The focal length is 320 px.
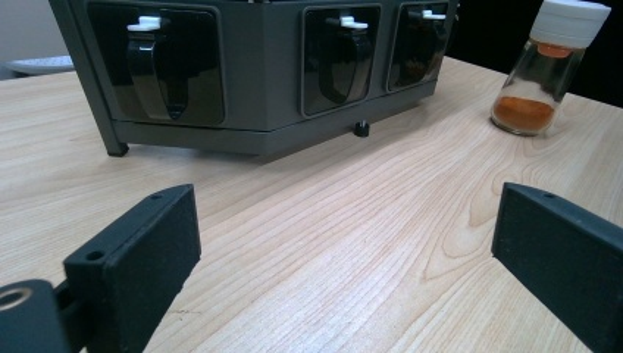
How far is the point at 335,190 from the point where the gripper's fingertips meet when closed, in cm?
14.8

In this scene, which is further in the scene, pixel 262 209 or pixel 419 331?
pixel 262 209

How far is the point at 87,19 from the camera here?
0.698 ft

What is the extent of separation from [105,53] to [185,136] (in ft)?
0.26

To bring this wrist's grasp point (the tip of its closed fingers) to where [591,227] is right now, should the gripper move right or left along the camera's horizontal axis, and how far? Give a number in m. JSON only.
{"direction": "right", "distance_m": 0.051}

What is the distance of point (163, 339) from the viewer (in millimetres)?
153

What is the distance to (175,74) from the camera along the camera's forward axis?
22.1cm

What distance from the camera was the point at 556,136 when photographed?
38.8 cm

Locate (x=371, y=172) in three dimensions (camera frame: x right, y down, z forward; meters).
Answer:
(0.053, -0.004, 0.286)

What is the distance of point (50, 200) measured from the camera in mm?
225

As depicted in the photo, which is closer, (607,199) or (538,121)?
(607,199)

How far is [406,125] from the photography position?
373 mm

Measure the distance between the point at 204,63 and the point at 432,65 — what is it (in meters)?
0.24

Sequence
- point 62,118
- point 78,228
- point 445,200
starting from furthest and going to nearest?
point 62,118, point 445,200, point 78,228

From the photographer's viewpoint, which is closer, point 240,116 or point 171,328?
point 171,328

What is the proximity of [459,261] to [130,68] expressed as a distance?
24.3 cm

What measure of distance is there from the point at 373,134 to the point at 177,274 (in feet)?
0.96

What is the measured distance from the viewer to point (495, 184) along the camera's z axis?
0.29 meters

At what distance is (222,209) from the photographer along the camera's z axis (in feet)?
0.76

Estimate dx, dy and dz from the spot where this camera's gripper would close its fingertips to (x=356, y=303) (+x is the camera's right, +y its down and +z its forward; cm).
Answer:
(1.5, 6.2, 6.1)

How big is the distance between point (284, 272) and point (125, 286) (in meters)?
0.13

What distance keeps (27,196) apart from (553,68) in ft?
1.60

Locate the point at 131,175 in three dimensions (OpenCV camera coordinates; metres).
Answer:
(-0.145, -0.001, 0.256)

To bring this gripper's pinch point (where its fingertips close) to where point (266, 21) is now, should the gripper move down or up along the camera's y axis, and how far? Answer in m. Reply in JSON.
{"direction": "up", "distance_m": 0.111}

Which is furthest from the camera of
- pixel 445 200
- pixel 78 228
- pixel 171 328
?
pixel 445 200

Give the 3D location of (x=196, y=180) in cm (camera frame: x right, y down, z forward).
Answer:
(-9.3, 0.2, 25.6)

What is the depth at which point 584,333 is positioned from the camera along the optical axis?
0.232 feet
